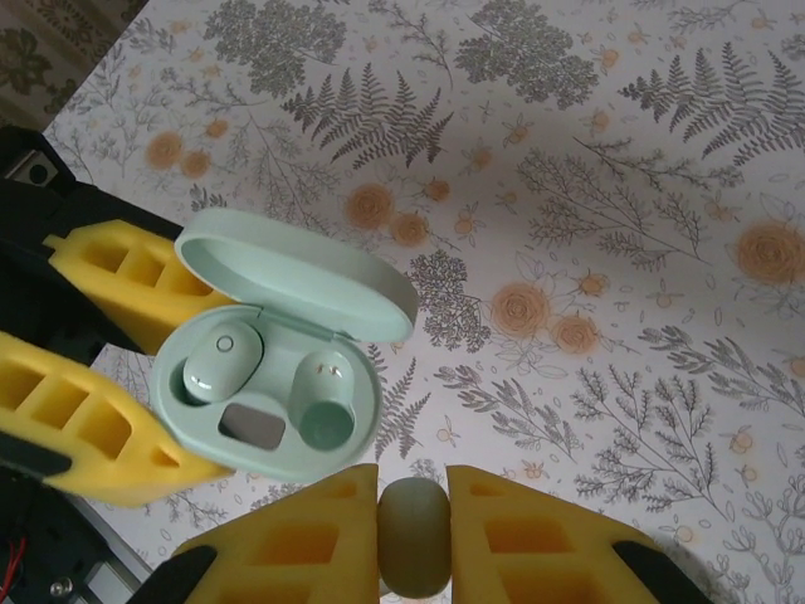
What are the coordinates, in m, of the empty socket in a camera-centered frame with axes x right, y down, z forward?

(-0.022, 0.026, 0.129)

